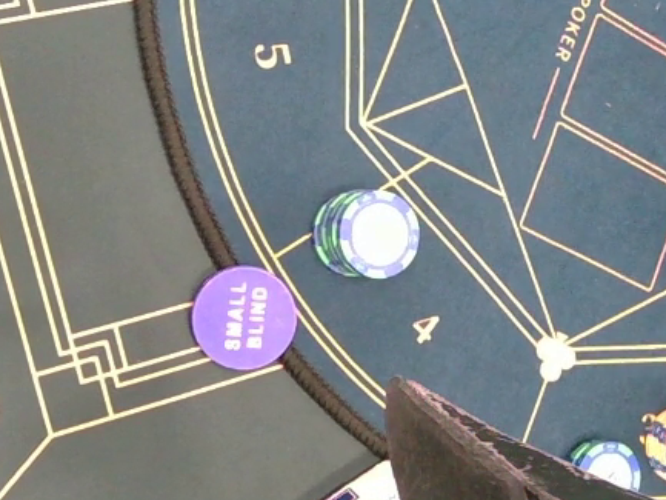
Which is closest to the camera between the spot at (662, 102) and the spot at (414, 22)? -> The spot at (414, 22) is nearer.
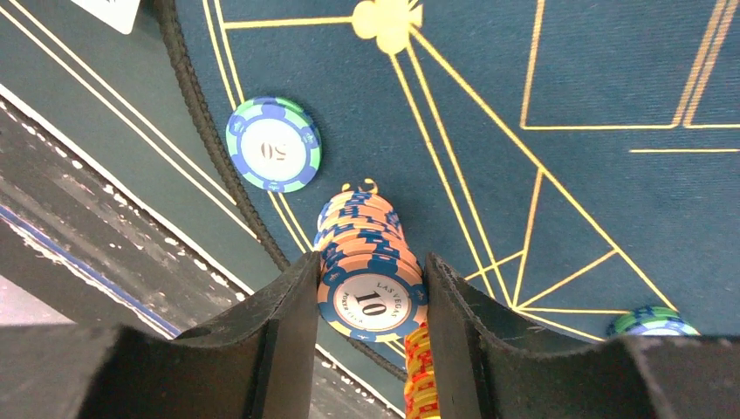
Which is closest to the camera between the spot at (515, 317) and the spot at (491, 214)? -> The spot at (515, 317) is nearer.
